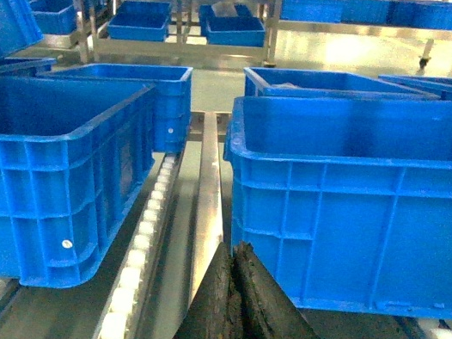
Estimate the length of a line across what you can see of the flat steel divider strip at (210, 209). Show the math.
Physical size ≈ 3.8 cm
Opposite edges: (197, 208), (222, 210)
Size in pixels = √((222 - 197)² + (210 - 208)²) = 25 px
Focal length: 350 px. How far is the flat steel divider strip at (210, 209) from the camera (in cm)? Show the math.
Distance from the camera = focal length × physical size / size in pixels = 350 × 3.8 / 25 = 53.2 cm
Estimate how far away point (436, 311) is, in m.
0.334
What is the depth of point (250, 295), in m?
0.079
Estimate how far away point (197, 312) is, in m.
0.073
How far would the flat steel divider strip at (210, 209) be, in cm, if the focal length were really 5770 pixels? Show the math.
Distance from the camera = focal length × physical size / size in pixels = 5770 × 3.8 / 25 = 877.0 cm
